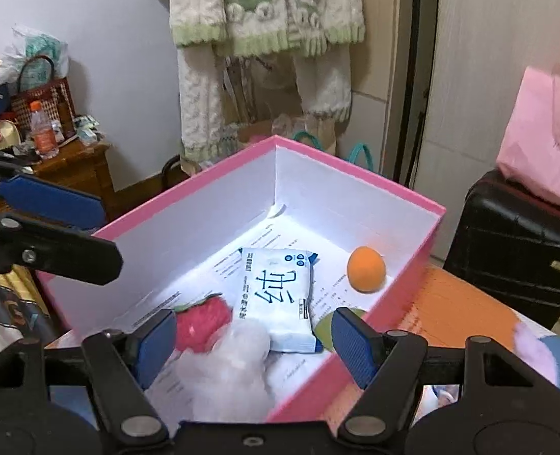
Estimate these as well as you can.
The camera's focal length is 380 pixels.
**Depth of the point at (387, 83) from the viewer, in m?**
I'd say 1.130m.

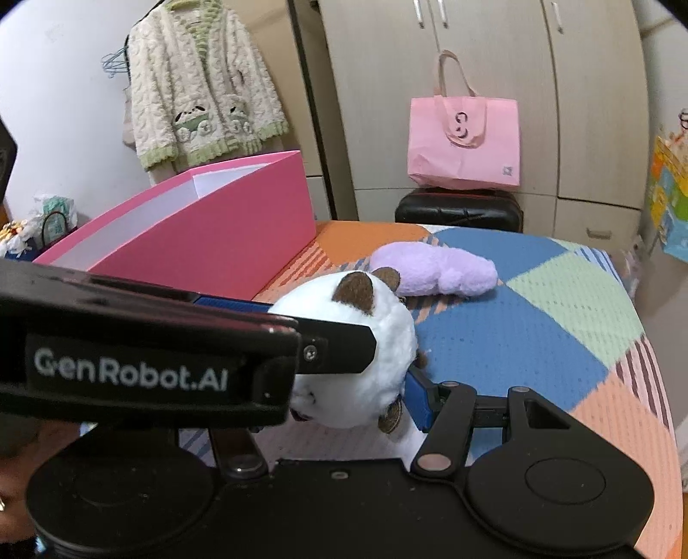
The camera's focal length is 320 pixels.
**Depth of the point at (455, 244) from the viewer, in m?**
I'd say 0.328m.

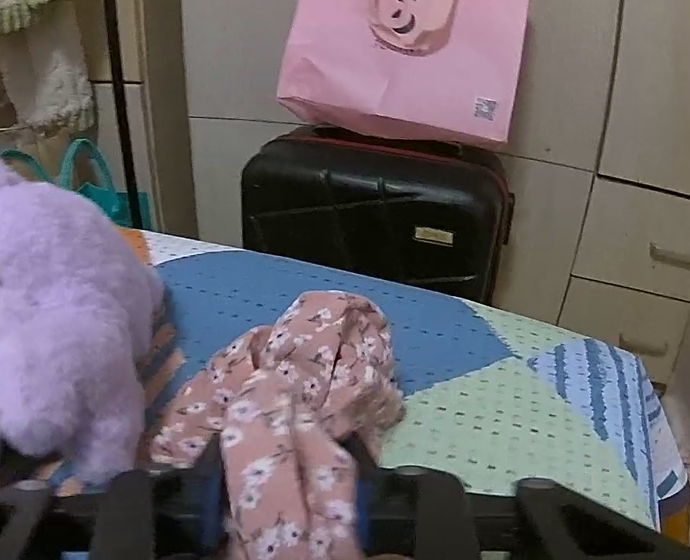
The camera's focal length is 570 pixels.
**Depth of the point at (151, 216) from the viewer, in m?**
I'd say 1.124m.

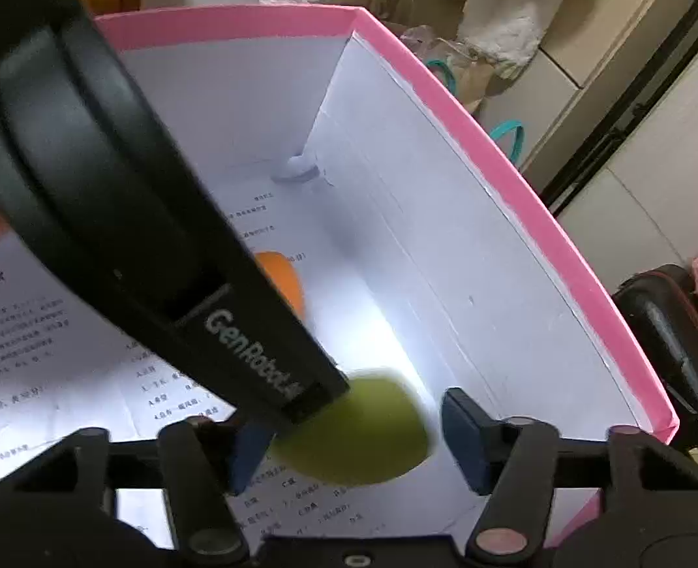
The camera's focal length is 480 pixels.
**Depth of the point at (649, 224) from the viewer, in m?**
I'd say 0.741m.

